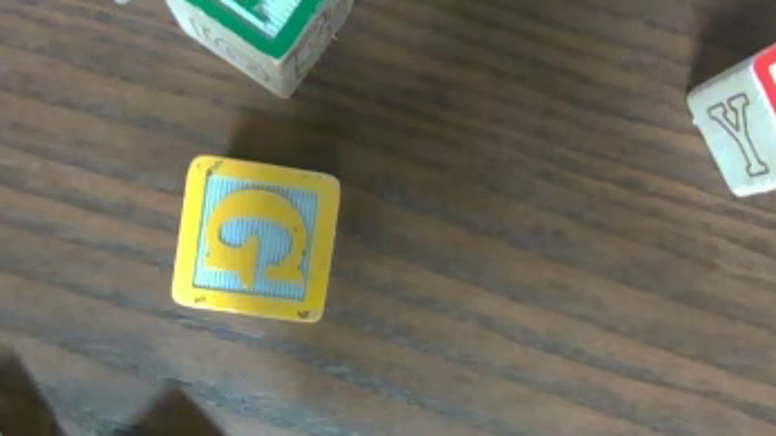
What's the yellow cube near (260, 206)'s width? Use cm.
3.0 cm
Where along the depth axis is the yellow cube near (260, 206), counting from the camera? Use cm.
14.4 cm
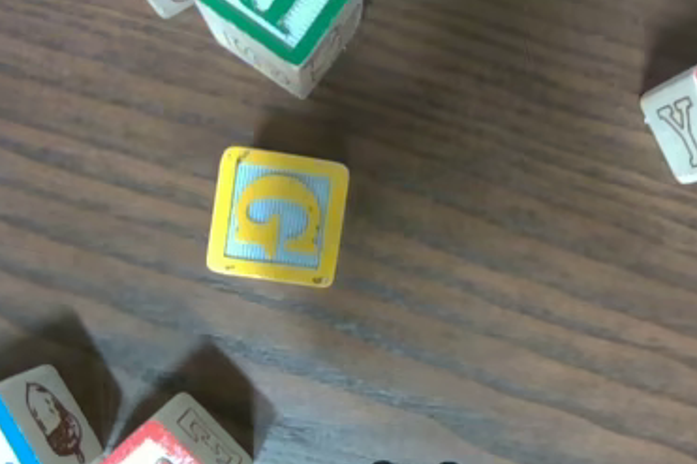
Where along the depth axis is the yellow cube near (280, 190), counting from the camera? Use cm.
14.4 cm
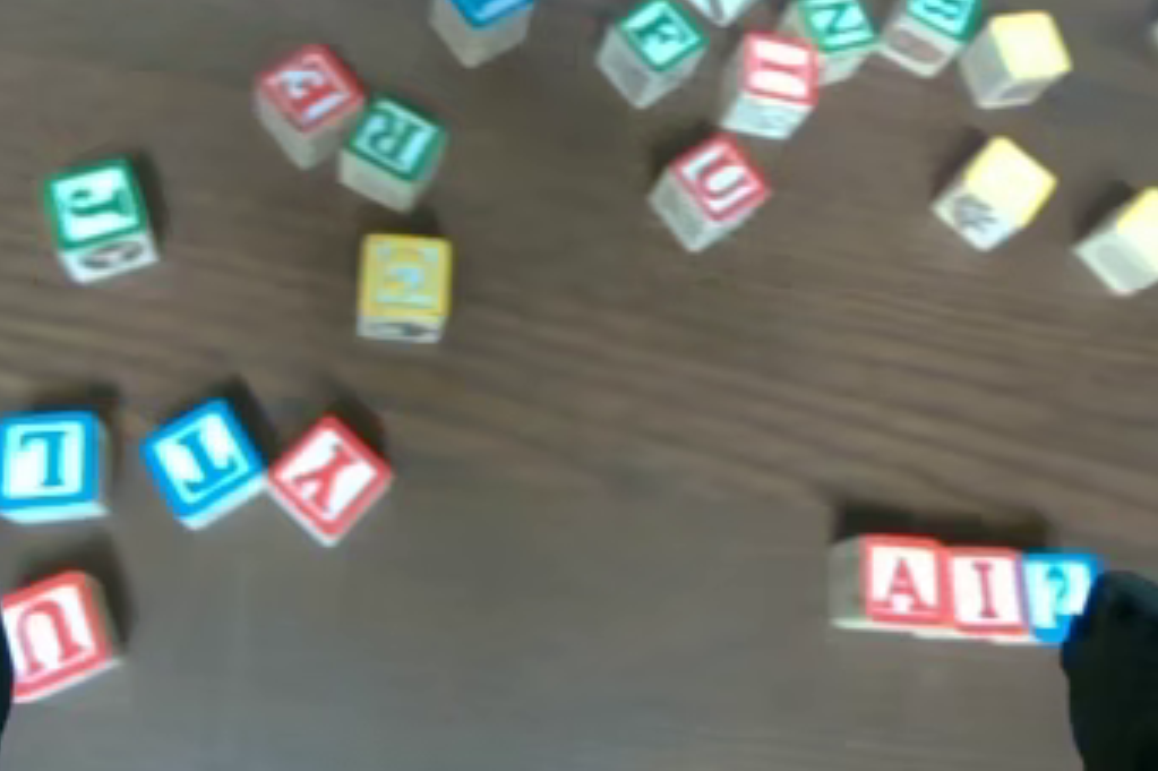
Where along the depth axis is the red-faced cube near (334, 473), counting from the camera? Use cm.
36.5 cm
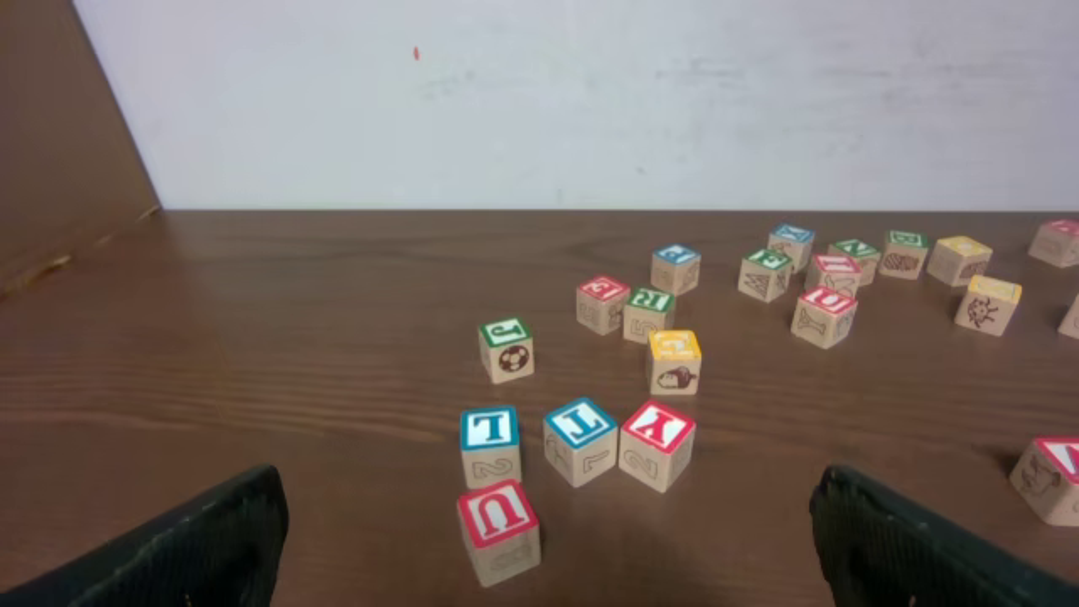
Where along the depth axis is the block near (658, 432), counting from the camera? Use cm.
28.7 cm
